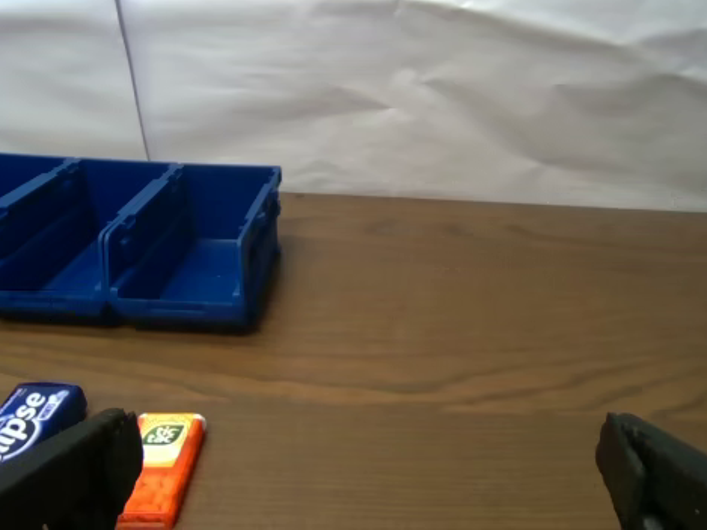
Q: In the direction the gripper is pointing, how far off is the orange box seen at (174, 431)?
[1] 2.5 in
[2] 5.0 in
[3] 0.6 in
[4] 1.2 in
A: 2
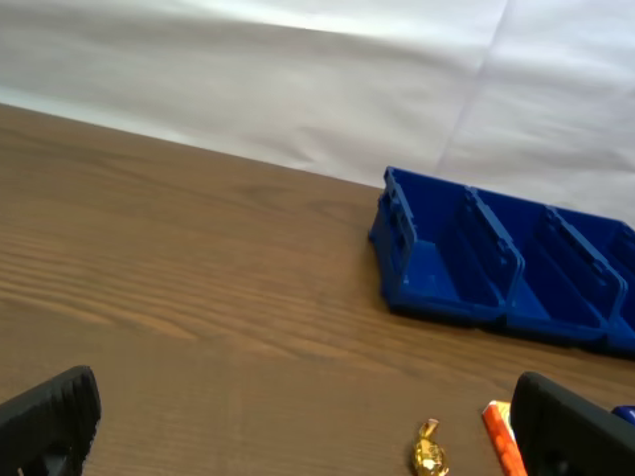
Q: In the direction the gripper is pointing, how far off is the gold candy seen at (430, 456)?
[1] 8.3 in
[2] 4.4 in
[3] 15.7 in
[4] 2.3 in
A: 2
